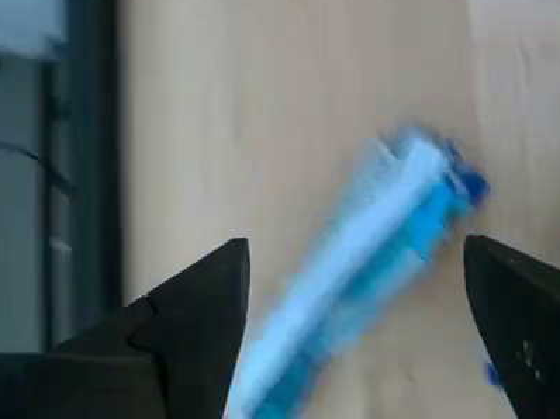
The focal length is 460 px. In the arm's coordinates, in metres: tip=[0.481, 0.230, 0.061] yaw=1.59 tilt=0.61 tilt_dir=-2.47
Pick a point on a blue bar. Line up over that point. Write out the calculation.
Blue bar: at (351, 266)
Spot straight below the gripper: (400, 242)
Offset right in the image ≈ -0.017 m
Offset up in the image ≈ -0.008 m
Image right, in the arm's axes = (cos(yaw), sin(yaw)) = (cos(1.59), sin(1.59)) = (-0.019, 1.000)
Image up, in the arm's axes = (-sin(yaw), cos(yaw)) = (-1.000, -0.019)
Move = offset right × image right + offset up × image up = -0.017 × (-0.019, 1.000) + (-0.008) × (-1.000, -0.019) = (0.008, -0.017) m
Target = tip + move = (0.481, 0.230) + (0.008, -0.017) = (0.489, 0.213) m
Length of the move = √(0.008² + (-0.017)²) = 0.019 m
Lined up before the move (within 0.02 m)? 0.019 < 0.02, so yes
